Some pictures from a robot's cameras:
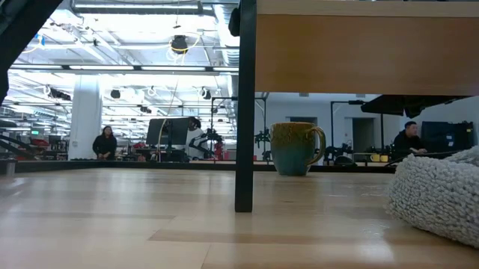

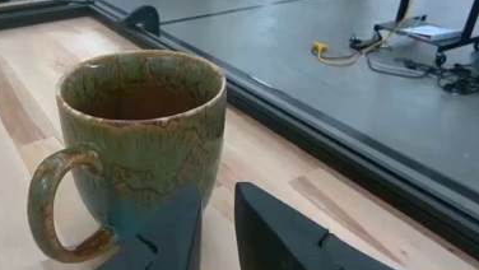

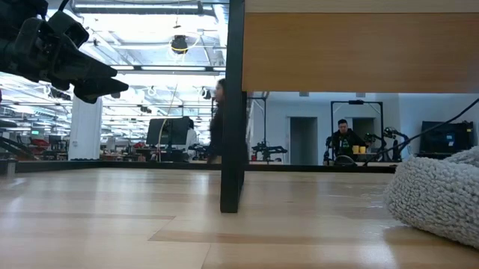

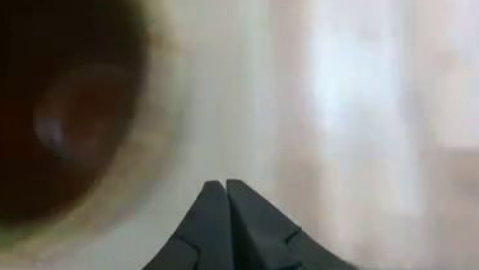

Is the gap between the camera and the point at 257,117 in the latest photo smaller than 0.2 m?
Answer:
No.
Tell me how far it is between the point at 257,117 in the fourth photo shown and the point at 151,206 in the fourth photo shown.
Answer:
Somewhere around 0.12 m.
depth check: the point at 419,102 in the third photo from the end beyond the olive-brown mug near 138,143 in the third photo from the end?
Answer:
Yes.
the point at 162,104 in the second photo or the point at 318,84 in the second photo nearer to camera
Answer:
It looks like the point at 162,104 in the second photo is nearer.
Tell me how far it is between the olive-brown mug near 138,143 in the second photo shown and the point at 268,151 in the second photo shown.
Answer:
About 0.21 m, straight-line.
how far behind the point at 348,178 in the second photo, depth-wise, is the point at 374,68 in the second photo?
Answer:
About 2.73 m.
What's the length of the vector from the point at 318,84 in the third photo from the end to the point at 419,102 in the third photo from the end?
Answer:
Roughly 0.60 m in a straight line.
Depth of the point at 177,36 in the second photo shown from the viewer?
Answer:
Its depth is about 3.46 m.
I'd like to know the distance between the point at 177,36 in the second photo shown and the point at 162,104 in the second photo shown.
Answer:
They're about 3.31 m apart.
